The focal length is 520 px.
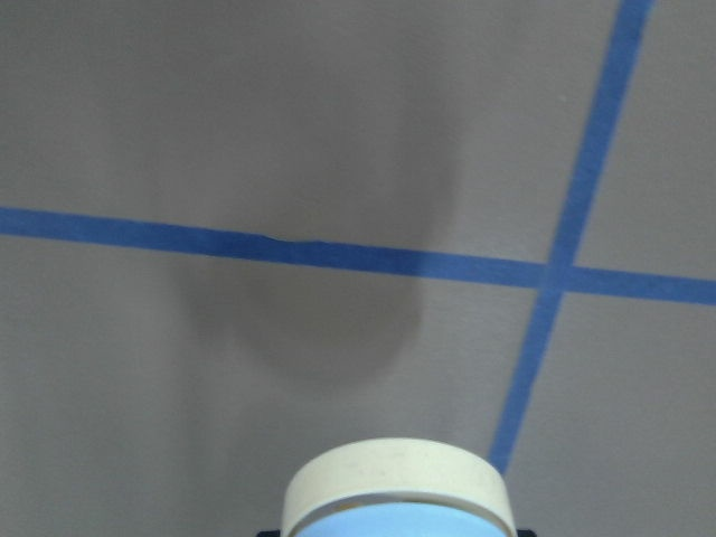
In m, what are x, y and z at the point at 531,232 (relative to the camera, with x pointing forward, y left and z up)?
(0.180, -0.060, 0.013)

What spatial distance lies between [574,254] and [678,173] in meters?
0.042

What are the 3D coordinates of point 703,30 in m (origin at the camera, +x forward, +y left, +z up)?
(0.155, -0.104, 0.072)

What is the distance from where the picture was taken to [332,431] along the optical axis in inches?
8.37

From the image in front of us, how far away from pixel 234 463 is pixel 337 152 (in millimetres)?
137

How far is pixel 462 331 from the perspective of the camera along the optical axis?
7.65 inches

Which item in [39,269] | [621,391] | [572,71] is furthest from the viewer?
[621,391]

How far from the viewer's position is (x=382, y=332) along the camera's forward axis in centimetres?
19.4

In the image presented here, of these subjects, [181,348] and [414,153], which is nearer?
[414,153]

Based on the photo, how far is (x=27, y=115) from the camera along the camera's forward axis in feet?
0.529

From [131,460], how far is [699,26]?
257 millimetres

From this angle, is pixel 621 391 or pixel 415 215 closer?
pixel 415 215

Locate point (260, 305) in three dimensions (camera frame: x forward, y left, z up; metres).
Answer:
(0.189, 0.036, -0.013)

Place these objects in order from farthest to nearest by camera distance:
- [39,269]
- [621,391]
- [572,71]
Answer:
[621,391] → [39,269] → [572,71]

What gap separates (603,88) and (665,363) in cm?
11.0

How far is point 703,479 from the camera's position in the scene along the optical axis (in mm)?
227

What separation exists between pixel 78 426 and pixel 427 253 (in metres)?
0.157

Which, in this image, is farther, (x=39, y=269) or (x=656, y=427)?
(x=656, y=427)

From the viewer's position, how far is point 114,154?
167mm

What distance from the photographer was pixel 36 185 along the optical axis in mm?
170

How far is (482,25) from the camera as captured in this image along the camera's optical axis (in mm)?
153

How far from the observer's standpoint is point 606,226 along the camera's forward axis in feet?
0.587

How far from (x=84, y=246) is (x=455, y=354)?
13.9cm
